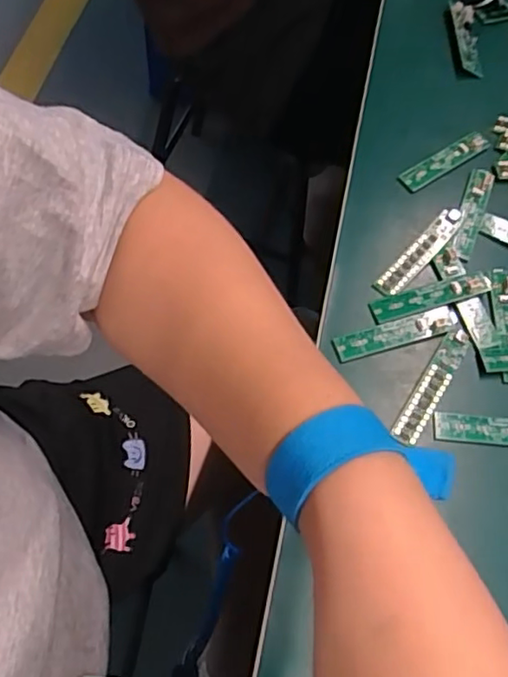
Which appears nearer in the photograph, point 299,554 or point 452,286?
point 299,554

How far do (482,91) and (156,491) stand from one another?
43.0cm

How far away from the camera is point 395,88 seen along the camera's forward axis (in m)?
0.49

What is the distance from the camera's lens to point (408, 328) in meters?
0.40

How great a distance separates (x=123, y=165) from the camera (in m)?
0.26

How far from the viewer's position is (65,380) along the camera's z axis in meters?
0.57

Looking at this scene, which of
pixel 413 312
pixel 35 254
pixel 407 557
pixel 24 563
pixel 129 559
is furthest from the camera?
pixel 129 559

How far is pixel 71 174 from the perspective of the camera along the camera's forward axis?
0.23 meters

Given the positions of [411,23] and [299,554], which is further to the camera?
[411,23]

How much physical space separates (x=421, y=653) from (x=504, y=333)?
30.3 centimetres

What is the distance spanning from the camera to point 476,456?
363 mm

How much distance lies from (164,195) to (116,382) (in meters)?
0.32

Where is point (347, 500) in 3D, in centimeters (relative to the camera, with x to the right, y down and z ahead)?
(2.6, 4.4, 16.4)

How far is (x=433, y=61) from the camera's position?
52.0cm

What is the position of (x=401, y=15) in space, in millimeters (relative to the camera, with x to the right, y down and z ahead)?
(131, -285, 545)

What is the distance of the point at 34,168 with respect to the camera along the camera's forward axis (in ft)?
0.71

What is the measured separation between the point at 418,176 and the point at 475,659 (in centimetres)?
38.1

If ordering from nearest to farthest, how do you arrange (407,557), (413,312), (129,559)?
(407,557) < (413,312) < (129,559)

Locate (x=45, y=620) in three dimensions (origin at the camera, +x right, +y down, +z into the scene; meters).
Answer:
(-0.112, 0.152, 0.322)

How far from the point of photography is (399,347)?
393mm

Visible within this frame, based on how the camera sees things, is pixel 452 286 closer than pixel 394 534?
No

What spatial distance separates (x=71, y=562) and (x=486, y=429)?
0.27 m
